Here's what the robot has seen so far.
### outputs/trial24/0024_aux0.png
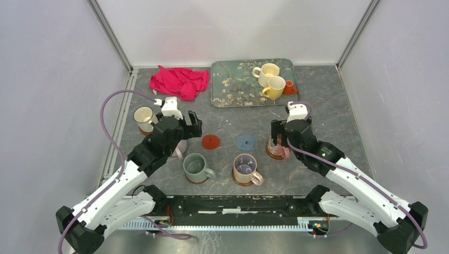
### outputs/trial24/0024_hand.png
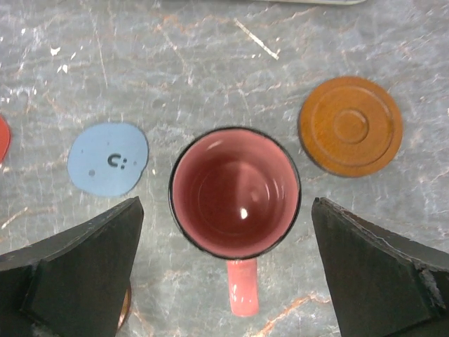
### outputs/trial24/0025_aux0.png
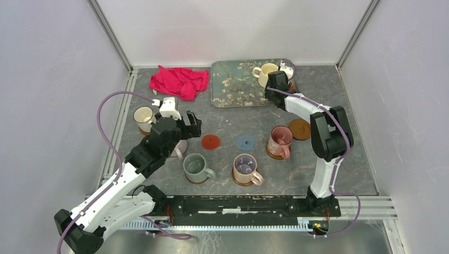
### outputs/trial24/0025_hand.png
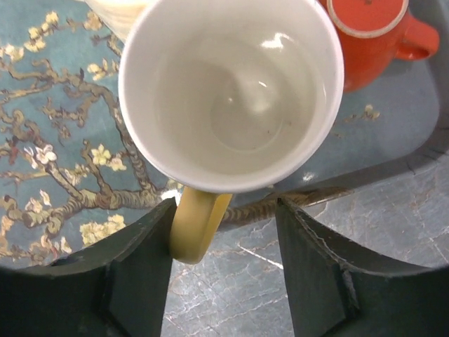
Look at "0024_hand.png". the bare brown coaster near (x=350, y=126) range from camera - 32.0 cm
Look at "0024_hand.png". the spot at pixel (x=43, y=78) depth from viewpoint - 34.4 cm
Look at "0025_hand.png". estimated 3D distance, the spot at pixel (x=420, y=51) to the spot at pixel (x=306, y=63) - 10.9 cm
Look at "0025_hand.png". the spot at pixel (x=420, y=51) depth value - 17.6 cm
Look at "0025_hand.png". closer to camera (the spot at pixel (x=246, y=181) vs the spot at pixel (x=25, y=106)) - the spot at pixel (x=246, y=181)
